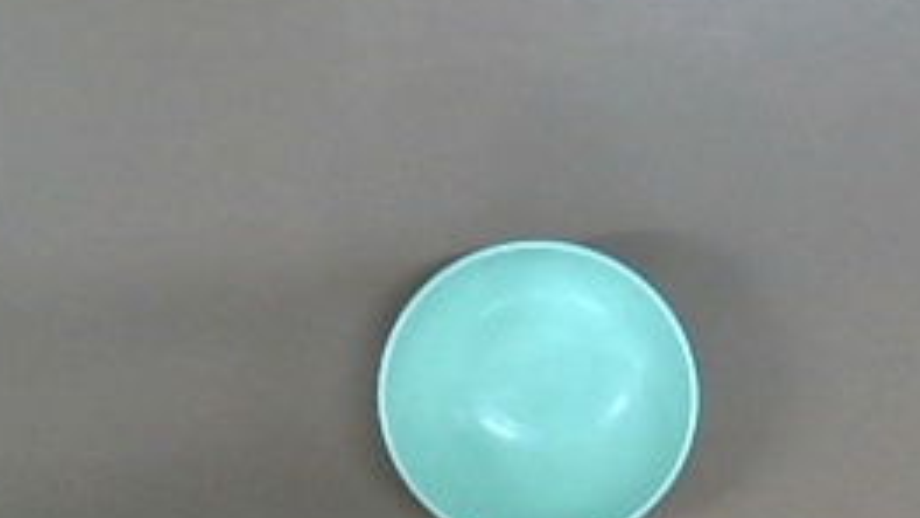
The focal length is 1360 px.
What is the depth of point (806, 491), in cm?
62.4
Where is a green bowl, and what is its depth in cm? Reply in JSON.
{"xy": [536, 376], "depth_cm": 61.4}
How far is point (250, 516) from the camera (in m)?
0.626
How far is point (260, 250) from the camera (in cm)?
60.7
